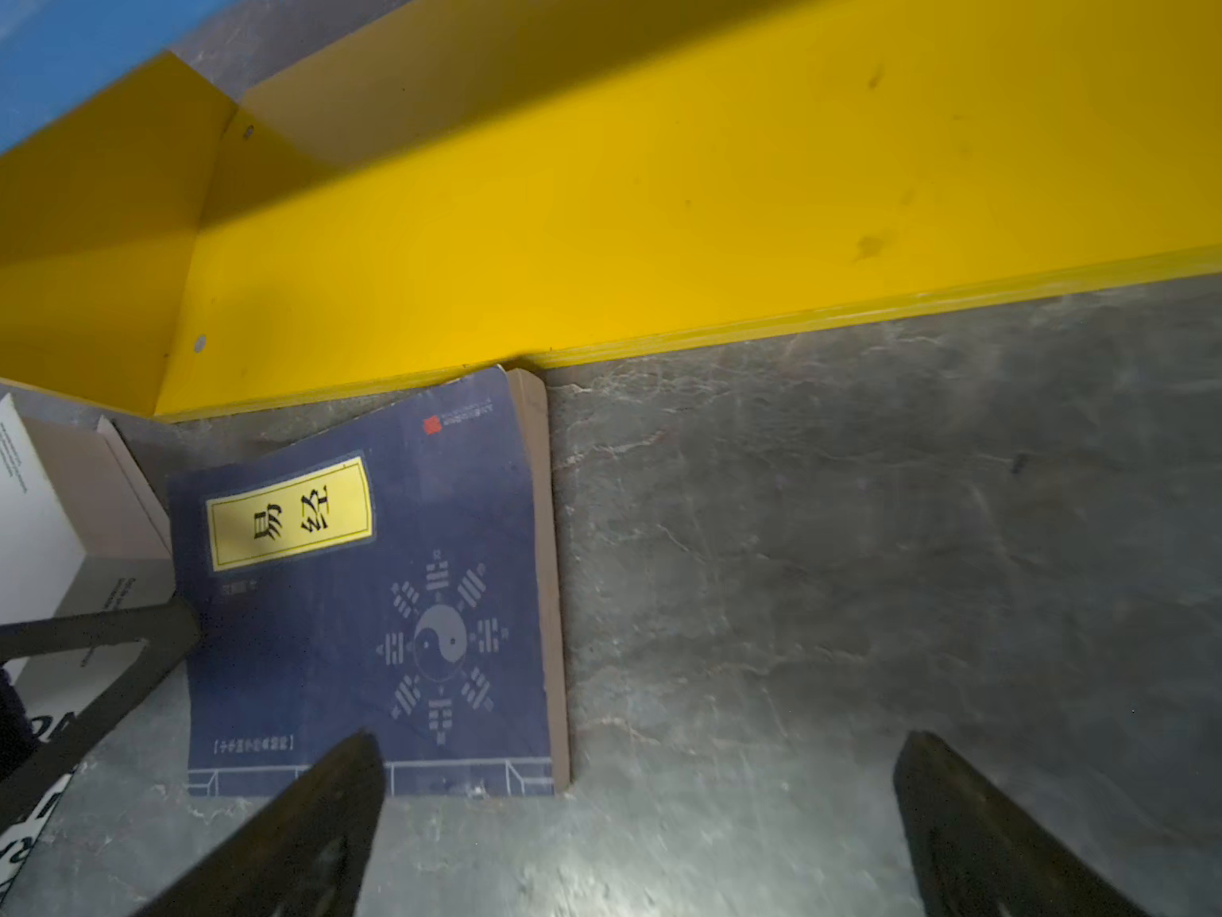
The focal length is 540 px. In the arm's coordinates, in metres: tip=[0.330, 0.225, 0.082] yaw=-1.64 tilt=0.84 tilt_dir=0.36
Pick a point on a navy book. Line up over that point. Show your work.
Navy book: pixel (367, 551)
Going straight down, the gripper lands at: (731, 711)
Gap right in the image: about -0.140 m
Gap up in the image: about 0.048 m
Image right, in the arm's axes = (cos(yaw), sin(yaw)) = (cos(-1.64), sin(-1.64)) = (-0.069, -0.998)
Image up, in the arm's axes = (-sin(yaw), cos(yaw)) = (0.998, -0.069)
Move = gap right * image right + gap up * image up = -0.140 * (-0.069, -0.998) + 0.048 * (0.998, -0.069) = (0.058, 0.136) m
New position = tip + move = (0.330, 0.225) + (0.058, 0.136) = (0.388, 0.361) m
Length of the move = sqrt(0.058^2 + 0.136^2) = 0.148 m
Already lined up (within 0.02 m)? 0.148 >= 0.02, so no
